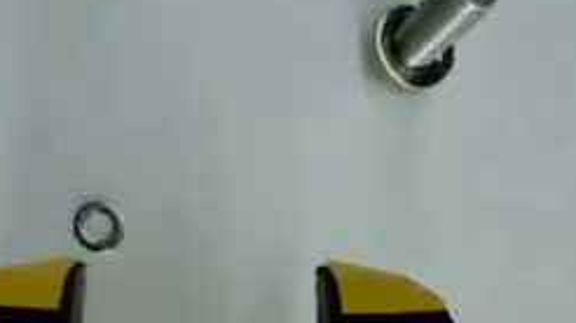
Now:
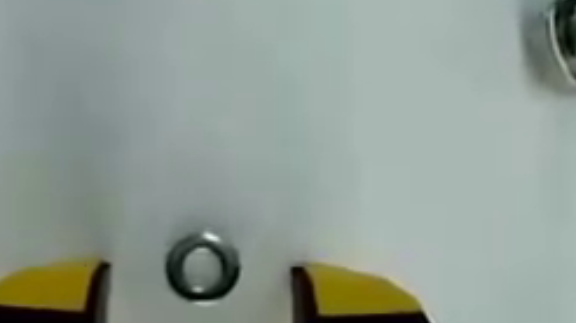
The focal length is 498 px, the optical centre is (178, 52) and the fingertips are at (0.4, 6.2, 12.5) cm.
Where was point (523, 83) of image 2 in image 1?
[362, 85]
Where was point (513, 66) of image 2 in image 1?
[352, 72]
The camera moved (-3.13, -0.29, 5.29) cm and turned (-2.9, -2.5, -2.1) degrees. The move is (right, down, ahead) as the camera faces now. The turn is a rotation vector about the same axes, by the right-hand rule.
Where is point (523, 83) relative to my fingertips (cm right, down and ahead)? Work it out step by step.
Match in image 1: (362, 85)
Lens distortion: too large to triangulate
Depth ≈ 13.4 cm
Right of the camera ≈ 11.2 cm
Down from the camera ≈ 1.0 cm
From the fingertips = (right, down, depth) − fingertips = (11.2, 1.0, 13.4) − (0.4, 6.2, 12.5) = (10.8, -5.2, 0.9) cm
Between the fingers? no
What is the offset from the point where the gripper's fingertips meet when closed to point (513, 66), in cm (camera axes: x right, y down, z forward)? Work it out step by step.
Match in image 1: (352, 72)
Lens distortion: too large to triangulate
Depth ≈ 13.6 cm
Right of the camera ≈ 11.0 cm
Down from the camera ≈ 0.5 cm
From the fingertips = (right, down, depth) − fingertips = (11.0, 0.5, 13.6) − (0.4, 6.2, 12.5) = (10.6, -5.7, 1.1) cm
Between the fingers? no
